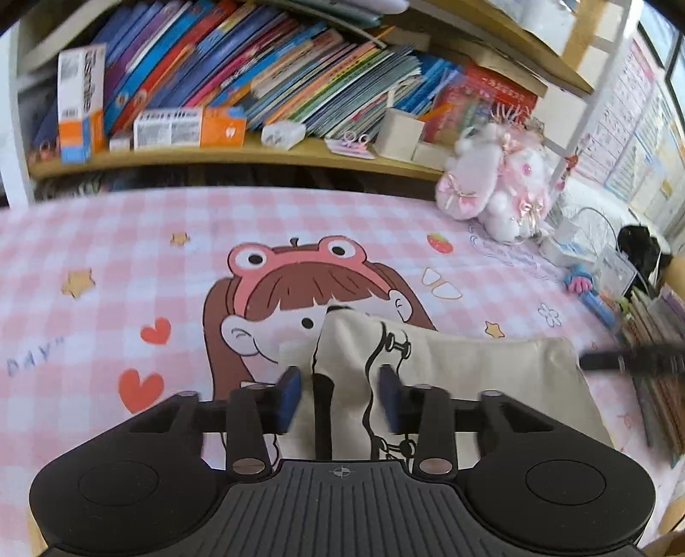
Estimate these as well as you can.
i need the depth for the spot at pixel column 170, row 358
7.8 inches
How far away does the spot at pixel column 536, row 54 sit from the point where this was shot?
13.9 inches
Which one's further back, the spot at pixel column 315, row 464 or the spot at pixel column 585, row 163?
the spot at pixel column 585, row 163
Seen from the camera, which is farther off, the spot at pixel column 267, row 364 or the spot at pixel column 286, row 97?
the spot at pixel column 286, row 97
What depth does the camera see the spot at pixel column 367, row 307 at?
11.1 inches
